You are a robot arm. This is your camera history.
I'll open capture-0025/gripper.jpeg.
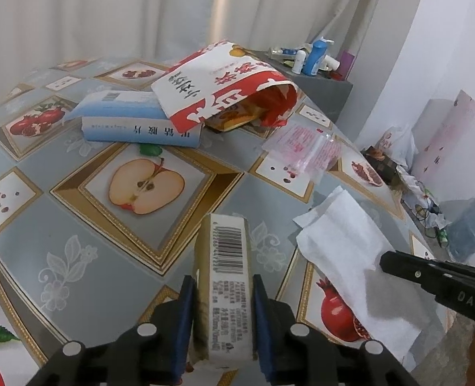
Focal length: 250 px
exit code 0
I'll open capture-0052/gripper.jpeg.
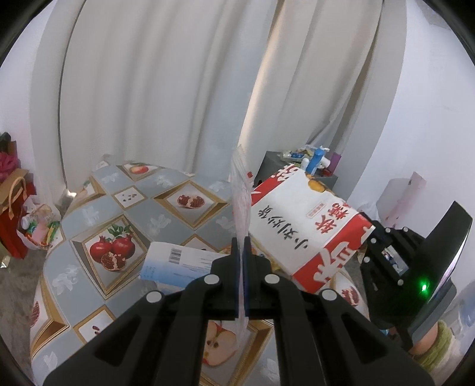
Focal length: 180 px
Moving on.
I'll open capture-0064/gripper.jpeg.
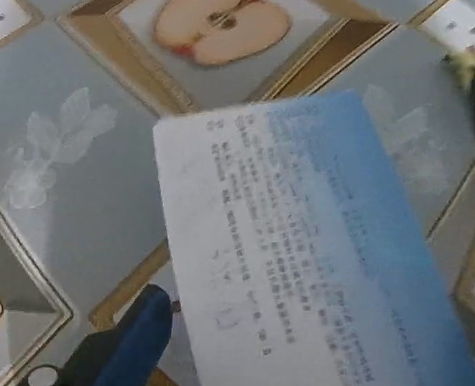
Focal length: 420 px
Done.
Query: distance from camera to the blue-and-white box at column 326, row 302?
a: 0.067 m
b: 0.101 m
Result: b
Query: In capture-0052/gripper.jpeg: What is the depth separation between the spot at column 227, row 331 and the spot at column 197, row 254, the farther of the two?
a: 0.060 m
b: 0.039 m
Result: a
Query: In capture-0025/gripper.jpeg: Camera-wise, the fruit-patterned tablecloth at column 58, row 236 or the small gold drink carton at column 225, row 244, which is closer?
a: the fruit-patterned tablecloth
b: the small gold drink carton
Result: b
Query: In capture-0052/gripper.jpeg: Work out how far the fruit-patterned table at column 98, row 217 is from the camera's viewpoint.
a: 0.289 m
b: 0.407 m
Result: a
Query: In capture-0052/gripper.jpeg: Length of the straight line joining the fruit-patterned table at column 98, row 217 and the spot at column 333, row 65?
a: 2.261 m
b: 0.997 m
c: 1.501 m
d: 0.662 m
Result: c
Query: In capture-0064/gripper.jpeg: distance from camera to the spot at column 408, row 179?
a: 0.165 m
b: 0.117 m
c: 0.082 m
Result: a
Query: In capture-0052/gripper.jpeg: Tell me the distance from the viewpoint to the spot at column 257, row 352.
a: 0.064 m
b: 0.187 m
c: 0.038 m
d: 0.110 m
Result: b
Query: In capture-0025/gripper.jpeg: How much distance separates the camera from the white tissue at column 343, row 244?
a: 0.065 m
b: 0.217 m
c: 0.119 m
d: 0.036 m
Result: b
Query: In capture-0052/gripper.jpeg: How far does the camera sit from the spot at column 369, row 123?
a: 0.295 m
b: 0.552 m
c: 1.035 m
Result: c
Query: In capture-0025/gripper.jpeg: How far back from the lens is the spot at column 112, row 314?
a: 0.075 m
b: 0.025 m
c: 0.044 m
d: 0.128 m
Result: d
